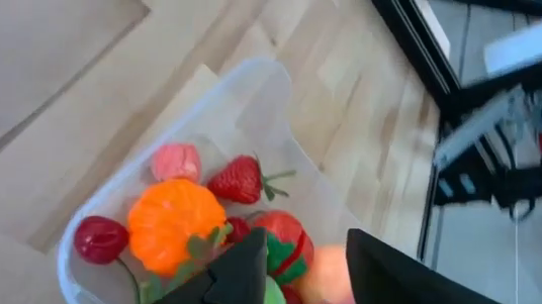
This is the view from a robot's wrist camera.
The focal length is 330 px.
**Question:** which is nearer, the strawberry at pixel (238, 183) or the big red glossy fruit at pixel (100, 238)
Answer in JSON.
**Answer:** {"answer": "big red glossy fruit"}

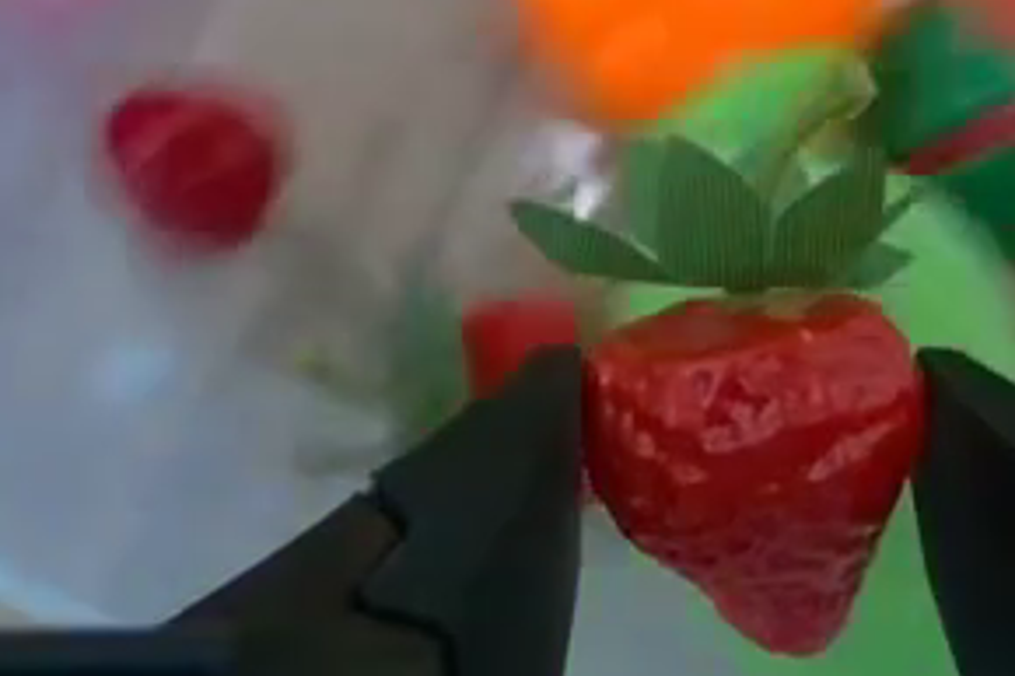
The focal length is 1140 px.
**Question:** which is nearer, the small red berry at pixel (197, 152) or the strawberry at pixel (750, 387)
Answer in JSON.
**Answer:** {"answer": "strawberry"}

